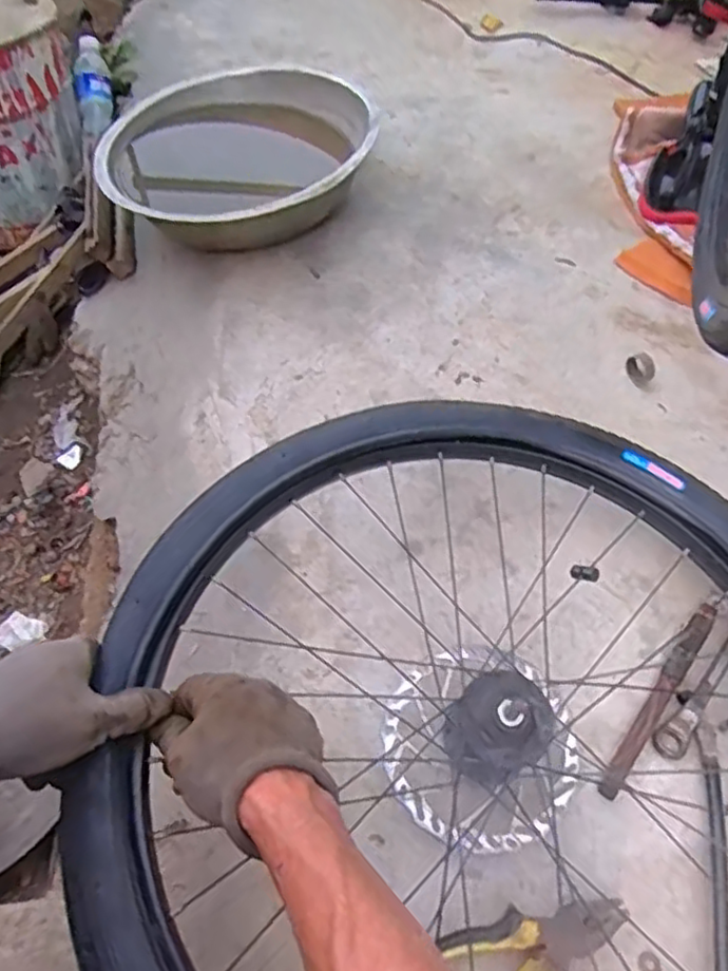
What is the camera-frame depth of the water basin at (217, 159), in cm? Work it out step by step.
Edges: (94, 179), (378, 122)
Real size parallel to the image plane ≈ 39.9 cm
Size in pixels = √((378 − 94)² + (179 − 122)²) = 290 px
Focal length ≈ 700 px
Distance from the camera = focal length × real size ÷ size in pixels = 700 × 39.9 ÷ 290 = 96.3 cm
